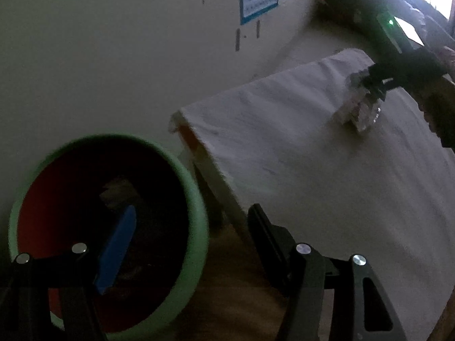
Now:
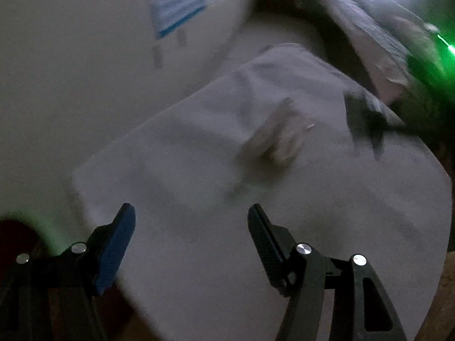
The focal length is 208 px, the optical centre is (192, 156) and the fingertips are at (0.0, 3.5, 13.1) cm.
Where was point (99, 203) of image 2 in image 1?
[213, 135]
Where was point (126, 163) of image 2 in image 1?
[237, 108]
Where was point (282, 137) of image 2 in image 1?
[359, 115]
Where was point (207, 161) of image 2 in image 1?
[306, 120]
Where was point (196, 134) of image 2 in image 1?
[296, 99]
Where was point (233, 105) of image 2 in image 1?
[321, 86]
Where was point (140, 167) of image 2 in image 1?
[249, 113]
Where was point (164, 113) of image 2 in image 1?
[265, 79]
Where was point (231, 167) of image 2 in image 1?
[324, 128]
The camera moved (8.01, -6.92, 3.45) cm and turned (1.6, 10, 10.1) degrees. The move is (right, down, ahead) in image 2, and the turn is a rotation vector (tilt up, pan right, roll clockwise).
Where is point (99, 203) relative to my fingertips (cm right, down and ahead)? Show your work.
Match in image 1: (213, 135)
Lens distortion: too large to triangulate
Estimated depth ≈ 20.9 cm
Right of the camera ≈ -10.2 cm
Down from the camera ≈ 5.2 cm
From the fingertips = (right, down, depth) - fingertips = (-10.2, 5.2, 20.9) - (0.0, 3.5, 13.1) = (-10.2, 1.7, 7.8) cm
If I closed now, would that point be between the fingertips? no
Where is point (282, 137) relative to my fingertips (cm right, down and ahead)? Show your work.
Match in image 1: (359, 115)
Lens distortion: too large to triangulate
Estimated depth ≈ 24.0 cm
Right of the camera ≈ 11.1 cm
Down from the camera ≈ -2.3 cm
From the fingertips = (right, down, depth) - fingertips = (11.1, -2.3, 24.0) - (0.0, 3.5, 13.1) = (11.1, -5.8, 10.9) cm
If I closed now, would that point be between the fingertips? no
